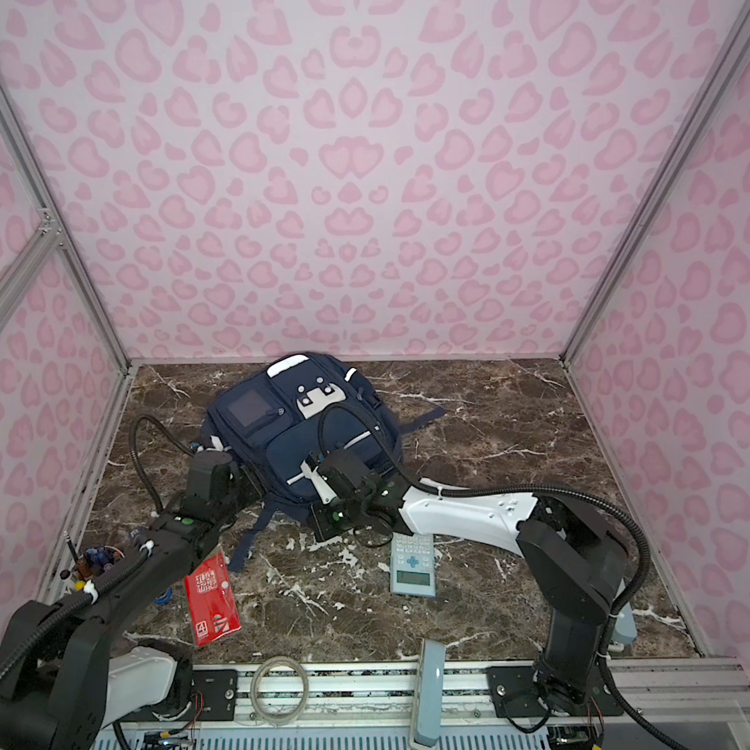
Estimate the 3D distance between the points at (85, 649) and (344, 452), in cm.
40.2
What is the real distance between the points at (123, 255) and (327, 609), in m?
0.850
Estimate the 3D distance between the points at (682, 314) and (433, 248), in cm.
49.5
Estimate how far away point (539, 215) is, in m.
0.974
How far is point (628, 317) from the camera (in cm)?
104.8
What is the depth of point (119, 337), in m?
1.206
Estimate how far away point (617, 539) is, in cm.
50.7
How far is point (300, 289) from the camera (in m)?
1.107
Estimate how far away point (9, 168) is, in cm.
84.3
